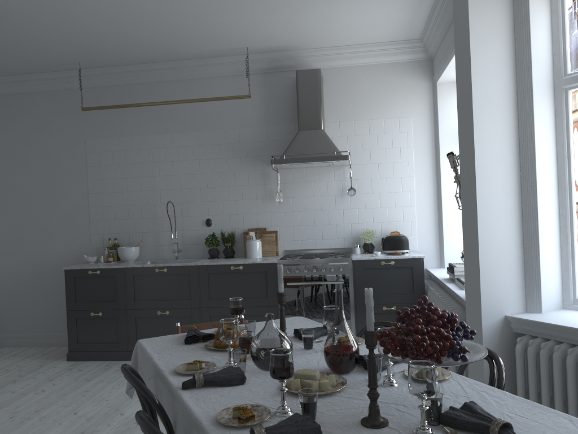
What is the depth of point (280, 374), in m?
1.670
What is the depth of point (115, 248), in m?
5.989
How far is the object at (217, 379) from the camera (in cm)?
202.3
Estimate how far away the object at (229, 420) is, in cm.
168.8
